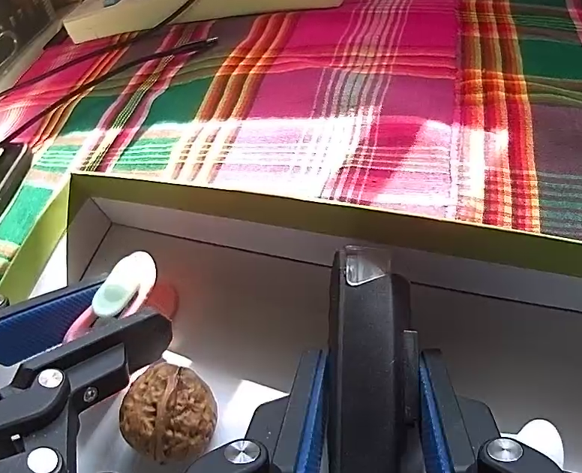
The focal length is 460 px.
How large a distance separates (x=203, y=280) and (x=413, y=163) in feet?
0.30

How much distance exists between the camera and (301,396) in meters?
0.10

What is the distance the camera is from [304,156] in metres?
0.19

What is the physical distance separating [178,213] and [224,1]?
0.19 meters

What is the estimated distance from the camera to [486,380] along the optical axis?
0.383ft

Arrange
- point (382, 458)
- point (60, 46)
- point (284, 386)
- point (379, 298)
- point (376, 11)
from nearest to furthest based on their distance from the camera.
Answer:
point (382, 458) < point (379, 298) < point (284, 386) < point (376, 11) < point (60, 46)

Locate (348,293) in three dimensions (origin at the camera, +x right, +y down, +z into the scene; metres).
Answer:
(0.014, 0.014, 0.115)

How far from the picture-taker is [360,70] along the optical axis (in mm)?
215

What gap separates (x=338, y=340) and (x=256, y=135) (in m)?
0.12

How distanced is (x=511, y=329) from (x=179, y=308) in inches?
4.36

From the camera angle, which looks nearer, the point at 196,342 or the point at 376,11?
the point at 196,342

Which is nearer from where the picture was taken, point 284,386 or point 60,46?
point 284,386

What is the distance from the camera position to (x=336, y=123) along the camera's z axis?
7.69 inches

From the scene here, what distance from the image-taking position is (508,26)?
21.4 cm

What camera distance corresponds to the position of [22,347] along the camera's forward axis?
0.13 m

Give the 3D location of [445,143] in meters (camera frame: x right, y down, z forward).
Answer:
(0.061, -0.038, 0.173)

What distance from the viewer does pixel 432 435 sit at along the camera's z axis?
0.08 meters
